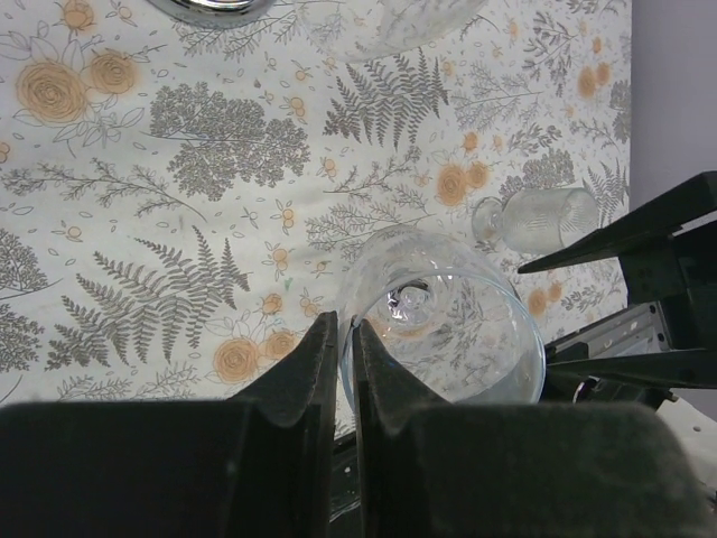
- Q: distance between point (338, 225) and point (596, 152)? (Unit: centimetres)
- 42.9 centimetres
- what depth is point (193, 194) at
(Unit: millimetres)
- 344 millimetres
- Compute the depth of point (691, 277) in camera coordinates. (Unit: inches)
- 10.6 inches
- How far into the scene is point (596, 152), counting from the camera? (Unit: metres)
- 0.614 metres
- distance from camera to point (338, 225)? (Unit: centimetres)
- 41.5 centimetres
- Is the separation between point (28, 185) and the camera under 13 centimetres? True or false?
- False
